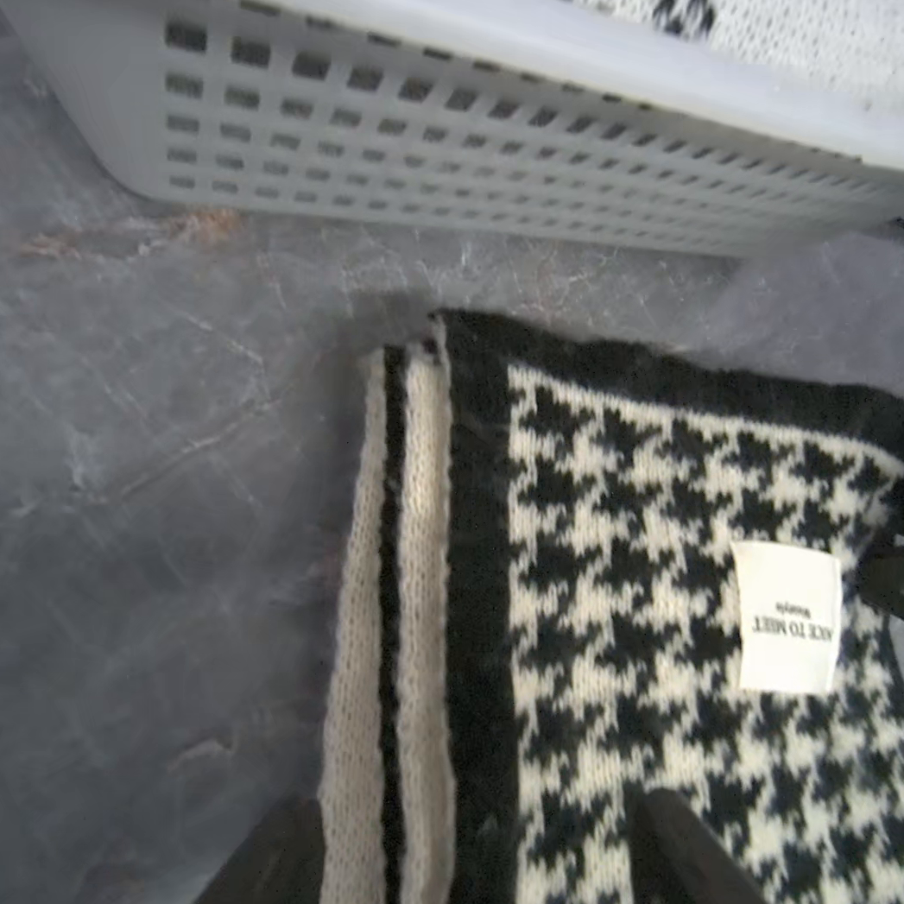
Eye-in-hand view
What three-part shift, in the hand's frame, reaches the basket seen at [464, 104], in inches? No need to be exact. Return JSON. Positive means right and up and forward. Answer: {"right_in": 0, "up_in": 4, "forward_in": 3}
